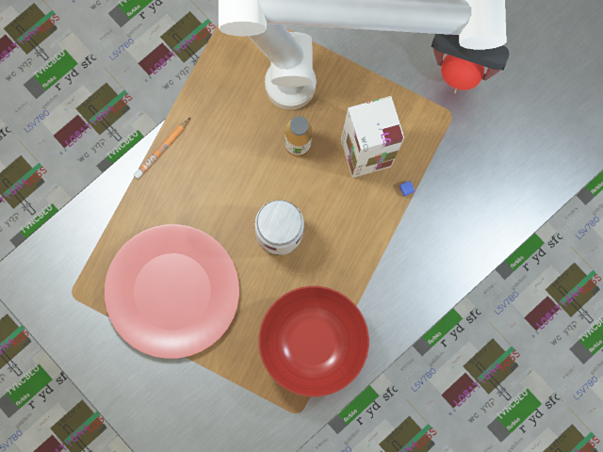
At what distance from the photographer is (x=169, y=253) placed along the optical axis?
6.948 ft

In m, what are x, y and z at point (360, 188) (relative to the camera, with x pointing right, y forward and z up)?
(0.102, 2.147, 0.064)

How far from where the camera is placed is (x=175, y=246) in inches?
83.31

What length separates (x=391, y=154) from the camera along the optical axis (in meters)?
2.043

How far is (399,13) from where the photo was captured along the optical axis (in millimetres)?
1746

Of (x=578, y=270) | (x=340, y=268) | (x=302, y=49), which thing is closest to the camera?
(x=302, y=49)

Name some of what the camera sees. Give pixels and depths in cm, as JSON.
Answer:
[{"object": "bowl", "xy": [314, 341], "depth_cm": 209.9}, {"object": "plate", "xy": [171, 291], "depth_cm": 210.8}]

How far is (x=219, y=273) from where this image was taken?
6.916ft

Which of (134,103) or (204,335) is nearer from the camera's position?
(204,335)

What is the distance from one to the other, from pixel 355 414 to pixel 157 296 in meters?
0.785

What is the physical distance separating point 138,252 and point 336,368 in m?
0.390

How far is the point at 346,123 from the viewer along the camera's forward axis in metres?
2.018

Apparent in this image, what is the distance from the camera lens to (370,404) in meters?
2.740

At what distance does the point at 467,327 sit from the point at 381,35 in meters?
0.840

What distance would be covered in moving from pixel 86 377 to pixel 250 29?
2.274ft

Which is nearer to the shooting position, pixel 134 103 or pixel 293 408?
pixel 293 408

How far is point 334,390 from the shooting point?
2034mm

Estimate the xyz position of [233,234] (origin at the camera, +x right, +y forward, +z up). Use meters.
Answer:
(-0.117, 2.130, -0.014)
